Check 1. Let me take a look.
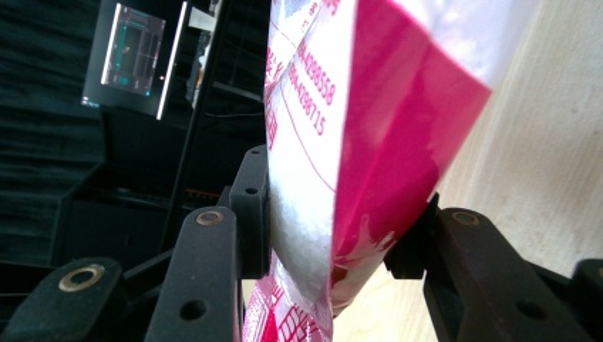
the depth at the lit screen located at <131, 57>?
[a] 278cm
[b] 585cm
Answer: a
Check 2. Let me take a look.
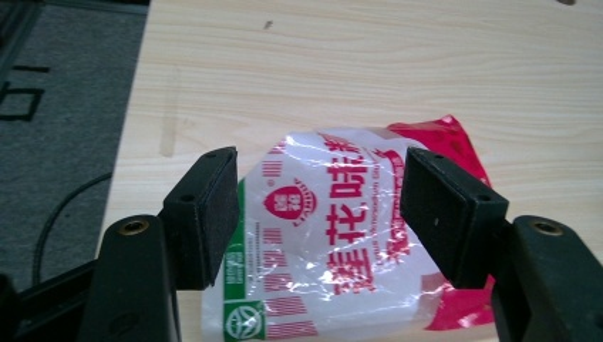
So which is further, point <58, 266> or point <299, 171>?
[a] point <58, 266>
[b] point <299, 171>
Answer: a
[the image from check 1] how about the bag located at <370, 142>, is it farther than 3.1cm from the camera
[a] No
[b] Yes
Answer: b
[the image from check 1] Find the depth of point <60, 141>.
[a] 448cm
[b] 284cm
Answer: b
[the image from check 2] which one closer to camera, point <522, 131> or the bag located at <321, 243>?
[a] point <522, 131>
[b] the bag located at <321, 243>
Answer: b
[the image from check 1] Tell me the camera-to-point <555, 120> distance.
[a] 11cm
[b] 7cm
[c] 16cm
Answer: c
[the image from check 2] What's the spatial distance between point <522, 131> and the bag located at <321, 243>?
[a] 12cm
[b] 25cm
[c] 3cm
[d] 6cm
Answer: b
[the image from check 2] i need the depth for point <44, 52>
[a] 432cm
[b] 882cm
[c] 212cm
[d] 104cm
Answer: d
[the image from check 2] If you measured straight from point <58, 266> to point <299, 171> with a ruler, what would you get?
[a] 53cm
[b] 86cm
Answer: b
